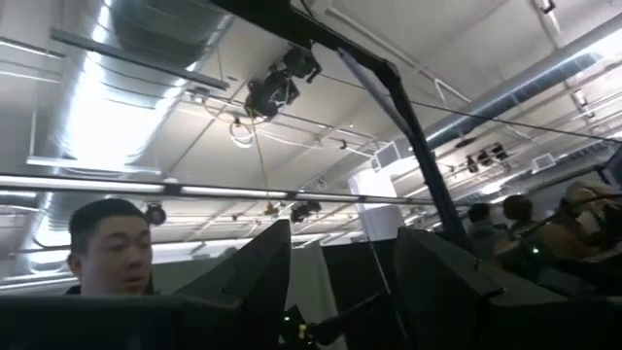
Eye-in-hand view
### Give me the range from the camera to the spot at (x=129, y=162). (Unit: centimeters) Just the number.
264.4

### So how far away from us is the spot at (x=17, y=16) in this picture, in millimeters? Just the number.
1850

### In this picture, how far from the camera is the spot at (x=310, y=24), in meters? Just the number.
0.696

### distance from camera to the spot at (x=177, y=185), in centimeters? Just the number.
243.6

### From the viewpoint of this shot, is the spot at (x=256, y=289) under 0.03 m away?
no

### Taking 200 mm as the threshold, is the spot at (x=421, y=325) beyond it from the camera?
no

